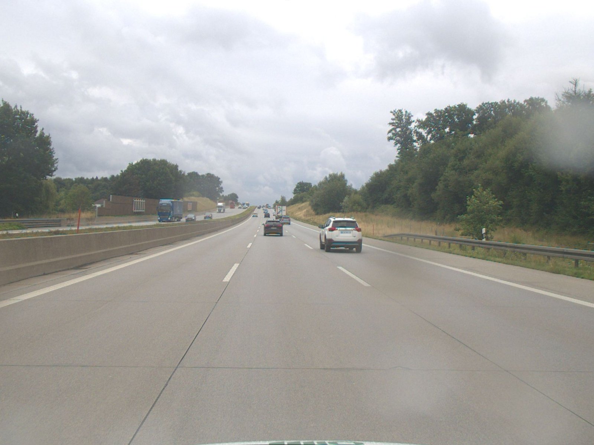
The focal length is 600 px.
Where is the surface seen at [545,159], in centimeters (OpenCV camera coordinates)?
(2323, -559, 5638)

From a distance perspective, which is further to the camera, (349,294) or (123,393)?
(349,294)

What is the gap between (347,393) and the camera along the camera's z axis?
212 inches

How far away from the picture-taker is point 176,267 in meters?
18.5

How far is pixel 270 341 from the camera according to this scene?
760cm

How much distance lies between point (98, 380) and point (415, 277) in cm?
1223

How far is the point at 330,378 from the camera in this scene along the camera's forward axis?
5885mm

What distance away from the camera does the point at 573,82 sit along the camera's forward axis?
57.0 m

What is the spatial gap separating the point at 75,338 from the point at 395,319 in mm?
4695

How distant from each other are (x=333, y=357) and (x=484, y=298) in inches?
250

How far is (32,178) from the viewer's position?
2773 inches

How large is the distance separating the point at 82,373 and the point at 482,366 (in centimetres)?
418

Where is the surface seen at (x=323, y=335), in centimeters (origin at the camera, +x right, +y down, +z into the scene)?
(35, 146, 810)

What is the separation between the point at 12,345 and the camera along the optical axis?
23.3ft

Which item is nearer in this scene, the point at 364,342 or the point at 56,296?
the point at 364,342

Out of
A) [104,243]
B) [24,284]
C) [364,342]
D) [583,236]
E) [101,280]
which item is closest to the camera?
[364,342]

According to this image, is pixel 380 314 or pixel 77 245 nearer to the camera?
pixel 380 314

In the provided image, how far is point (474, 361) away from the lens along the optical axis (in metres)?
6.75

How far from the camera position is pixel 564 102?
5687 cm

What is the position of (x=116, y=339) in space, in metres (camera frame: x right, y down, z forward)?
(-2.31, 1.42, 7.62)

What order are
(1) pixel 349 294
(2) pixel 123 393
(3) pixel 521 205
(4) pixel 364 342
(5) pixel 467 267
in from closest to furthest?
(2) pixel 123 393 → (4) pixel 364 342 → (1) pixel 349 294 → (5) pixel 467 267 → (3) pixel 521 205

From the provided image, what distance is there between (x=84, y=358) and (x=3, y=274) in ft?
26.8

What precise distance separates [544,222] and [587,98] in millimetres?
12035
